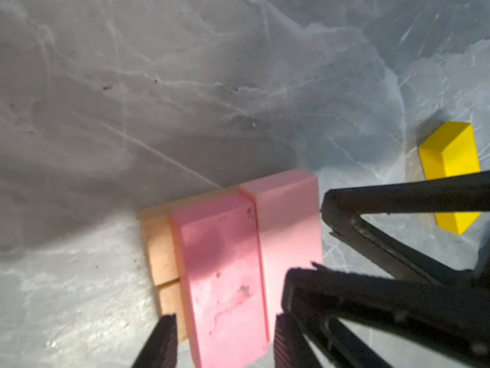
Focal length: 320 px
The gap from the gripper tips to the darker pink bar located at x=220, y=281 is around 2.1 cm.
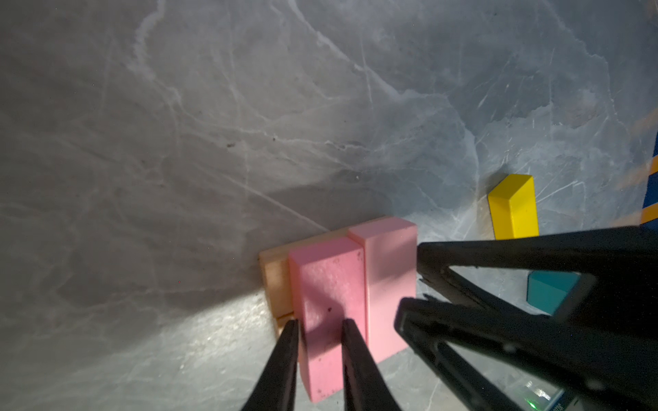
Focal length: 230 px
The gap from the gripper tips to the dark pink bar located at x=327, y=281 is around 2.2 cm.
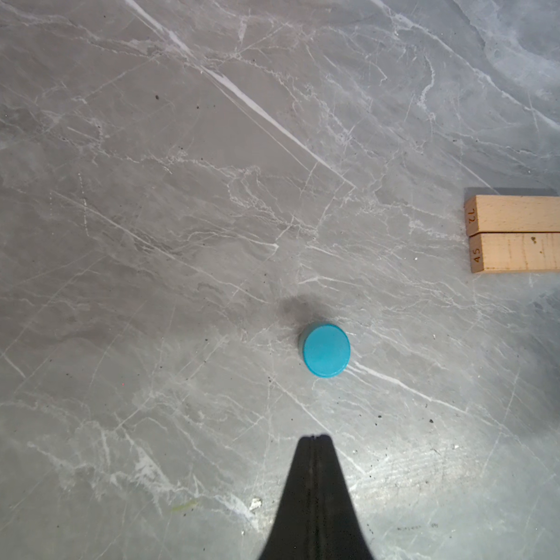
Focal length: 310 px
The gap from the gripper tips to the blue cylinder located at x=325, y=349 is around 8.8 cm.
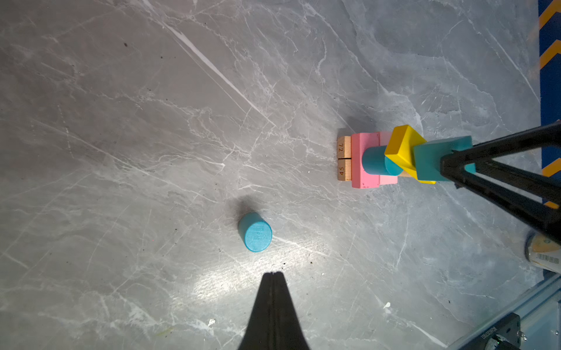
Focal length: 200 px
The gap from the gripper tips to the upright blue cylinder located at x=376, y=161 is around 16.8 cm.
